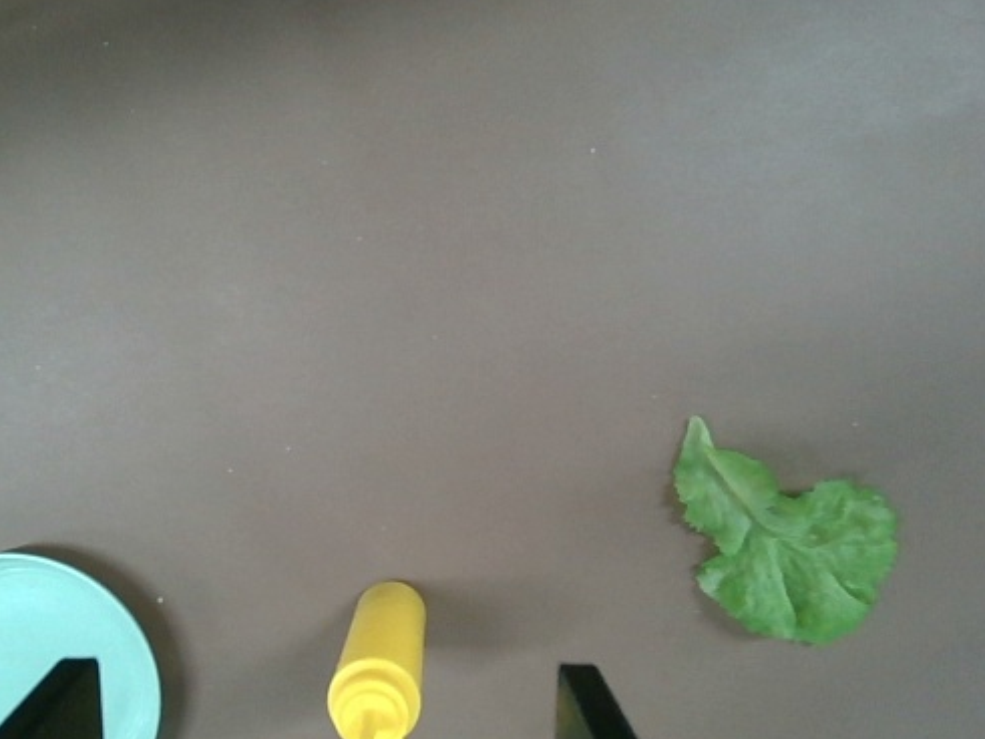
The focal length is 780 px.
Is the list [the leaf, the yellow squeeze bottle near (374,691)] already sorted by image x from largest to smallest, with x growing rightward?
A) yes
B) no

A

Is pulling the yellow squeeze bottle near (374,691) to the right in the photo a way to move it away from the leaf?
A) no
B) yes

A

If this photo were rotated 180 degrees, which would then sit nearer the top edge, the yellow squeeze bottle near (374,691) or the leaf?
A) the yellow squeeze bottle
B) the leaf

A

